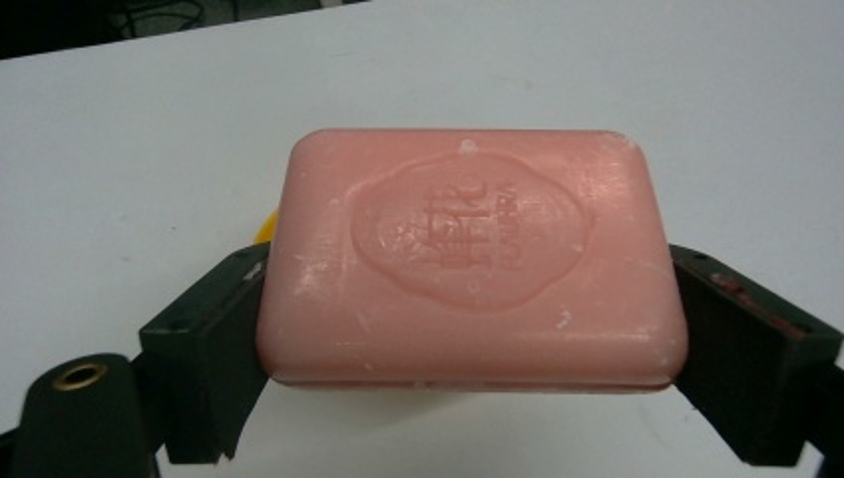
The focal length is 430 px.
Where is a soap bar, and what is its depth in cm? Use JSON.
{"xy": [468, 257], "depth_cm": 7.7}
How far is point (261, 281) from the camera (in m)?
0.078
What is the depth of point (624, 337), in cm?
7.2
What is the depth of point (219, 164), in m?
0.251
